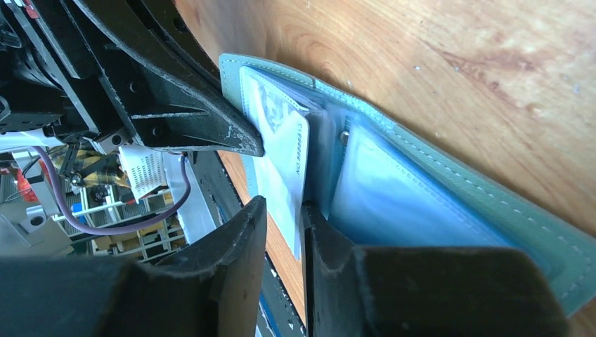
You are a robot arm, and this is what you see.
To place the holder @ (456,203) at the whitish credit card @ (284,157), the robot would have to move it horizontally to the left in the image.
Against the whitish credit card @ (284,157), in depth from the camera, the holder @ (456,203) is closer.
